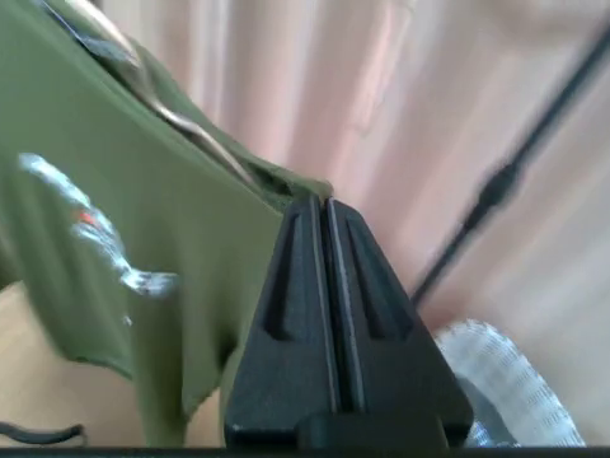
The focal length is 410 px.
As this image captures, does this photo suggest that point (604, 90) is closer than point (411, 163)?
Yes

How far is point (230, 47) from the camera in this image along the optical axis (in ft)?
2.405

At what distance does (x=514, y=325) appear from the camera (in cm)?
79.2

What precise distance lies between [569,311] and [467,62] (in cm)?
46.0

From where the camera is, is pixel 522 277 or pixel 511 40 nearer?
pixel 511 40

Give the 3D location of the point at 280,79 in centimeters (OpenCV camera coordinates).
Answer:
(-4.4, -26.6, 73.5)

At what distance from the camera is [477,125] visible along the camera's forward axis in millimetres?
613

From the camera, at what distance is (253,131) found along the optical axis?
84.4 cm

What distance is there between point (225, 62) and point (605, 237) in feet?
2.244

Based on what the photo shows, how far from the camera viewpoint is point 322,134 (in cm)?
77.0

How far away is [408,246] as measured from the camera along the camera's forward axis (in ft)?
2.687

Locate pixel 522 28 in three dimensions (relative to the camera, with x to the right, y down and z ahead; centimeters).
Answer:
(26.8, -24.7, 51.3)

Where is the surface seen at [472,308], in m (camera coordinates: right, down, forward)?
(0.329, 0.157, 0.822)

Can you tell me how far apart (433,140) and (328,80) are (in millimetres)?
202

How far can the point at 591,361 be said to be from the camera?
0.755 metres

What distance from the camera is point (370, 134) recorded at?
2.361 feet

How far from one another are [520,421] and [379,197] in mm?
461

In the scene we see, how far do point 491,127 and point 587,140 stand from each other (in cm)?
12.0

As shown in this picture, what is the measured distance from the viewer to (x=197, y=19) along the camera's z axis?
0.719m

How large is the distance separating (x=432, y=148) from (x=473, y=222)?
0.751ft
